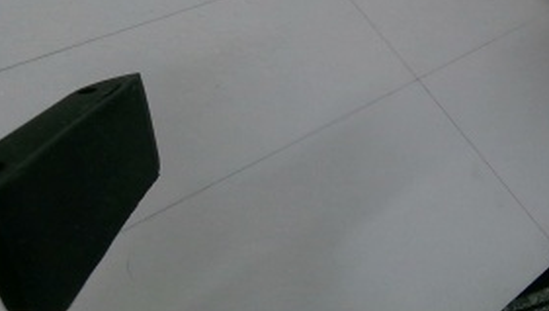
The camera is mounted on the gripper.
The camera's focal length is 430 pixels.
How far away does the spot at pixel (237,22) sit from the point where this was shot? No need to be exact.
0.22 m
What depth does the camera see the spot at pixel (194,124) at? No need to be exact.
0.20 m
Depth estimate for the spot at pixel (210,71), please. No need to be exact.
0.21 m
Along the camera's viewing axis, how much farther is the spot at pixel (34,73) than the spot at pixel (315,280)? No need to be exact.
0.03 m
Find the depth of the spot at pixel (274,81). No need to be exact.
0.21 m
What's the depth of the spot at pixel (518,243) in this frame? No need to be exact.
0.18 m
